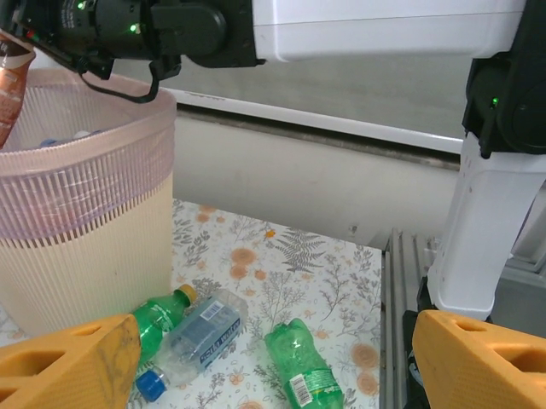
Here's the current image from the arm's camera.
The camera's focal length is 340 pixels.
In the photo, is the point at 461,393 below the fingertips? Yes.
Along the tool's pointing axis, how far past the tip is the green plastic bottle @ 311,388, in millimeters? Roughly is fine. It's 180 mm.
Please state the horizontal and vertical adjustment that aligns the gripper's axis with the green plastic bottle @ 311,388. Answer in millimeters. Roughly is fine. You'd move 43 mm right and 273 mm down.
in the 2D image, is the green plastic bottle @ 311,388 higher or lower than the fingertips In the 2D image, the green plastic bottle @ 311,388 appears lower than the fingertips.
